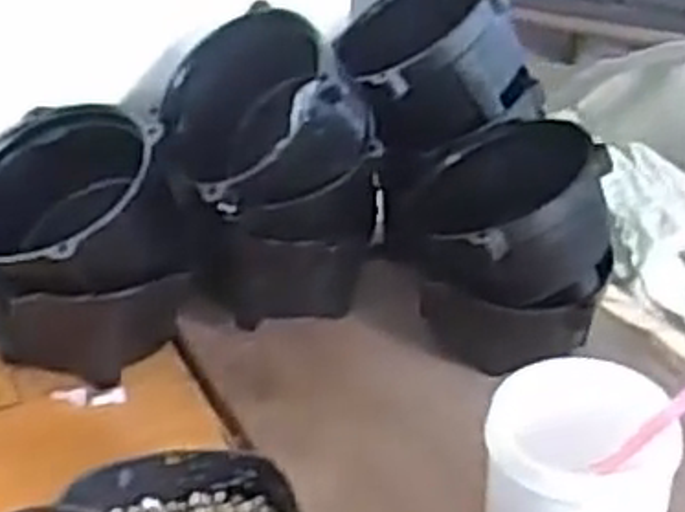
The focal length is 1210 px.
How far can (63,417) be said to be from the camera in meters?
0.771

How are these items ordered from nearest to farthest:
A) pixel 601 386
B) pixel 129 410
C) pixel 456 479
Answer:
pixel 601 386, pixel 456 479, pixel 129 410

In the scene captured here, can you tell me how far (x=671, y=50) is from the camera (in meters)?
1.969

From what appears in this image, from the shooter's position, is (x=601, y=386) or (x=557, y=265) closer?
(x=601, y=386)

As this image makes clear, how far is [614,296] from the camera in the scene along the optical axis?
0.916m

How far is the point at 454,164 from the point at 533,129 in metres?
0.058

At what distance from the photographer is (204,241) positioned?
32.70 inches

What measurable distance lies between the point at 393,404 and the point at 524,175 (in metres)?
0.177

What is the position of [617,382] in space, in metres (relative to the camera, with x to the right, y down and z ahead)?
(0.142, 0.065, 0.613)

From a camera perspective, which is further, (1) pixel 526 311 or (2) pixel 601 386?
(1) pixel 526 311

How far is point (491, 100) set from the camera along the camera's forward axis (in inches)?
32.43

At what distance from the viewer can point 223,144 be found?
0.832m

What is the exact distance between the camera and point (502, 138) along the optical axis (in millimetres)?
803

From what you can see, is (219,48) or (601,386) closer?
(601,386)

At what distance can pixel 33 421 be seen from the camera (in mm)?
765

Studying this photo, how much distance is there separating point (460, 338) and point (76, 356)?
0.245 metres

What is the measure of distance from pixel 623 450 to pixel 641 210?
0.375m

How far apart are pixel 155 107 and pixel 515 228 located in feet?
0.837

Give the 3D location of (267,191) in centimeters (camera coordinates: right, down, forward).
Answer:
(-4.5, -4.0, 76.4)

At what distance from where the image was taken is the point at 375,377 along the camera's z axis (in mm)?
806

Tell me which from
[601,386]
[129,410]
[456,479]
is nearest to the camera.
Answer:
[601,386]

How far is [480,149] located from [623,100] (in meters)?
1.177

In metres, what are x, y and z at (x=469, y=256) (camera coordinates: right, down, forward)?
(0.083, 0.000, 0.787)
